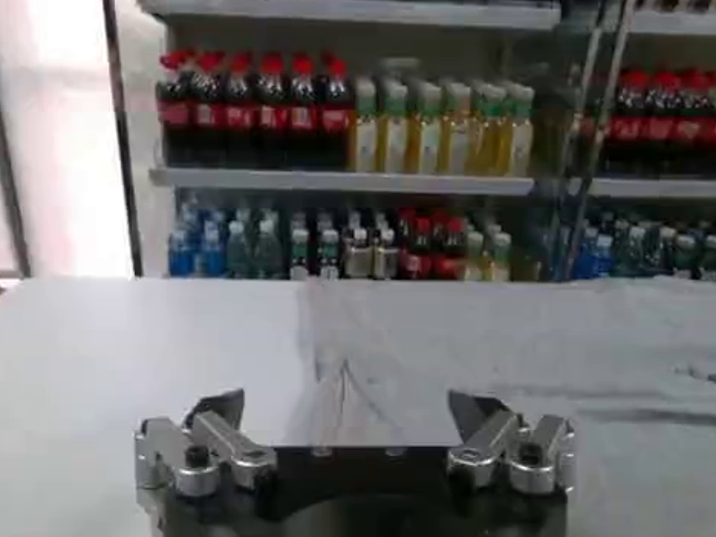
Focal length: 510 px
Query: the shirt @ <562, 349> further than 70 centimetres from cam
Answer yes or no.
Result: No
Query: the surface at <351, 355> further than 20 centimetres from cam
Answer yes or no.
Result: Yes
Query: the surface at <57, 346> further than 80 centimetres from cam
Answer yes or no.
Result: No
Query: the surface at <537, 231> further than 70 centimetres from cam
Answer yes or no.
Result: Yes
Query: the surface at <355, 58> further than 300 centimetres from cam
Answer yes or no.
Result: No
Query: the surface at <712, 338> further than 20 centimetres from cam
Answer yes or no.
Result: Yes
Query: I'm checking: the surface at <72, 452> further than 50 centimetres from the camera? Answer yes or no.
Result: No
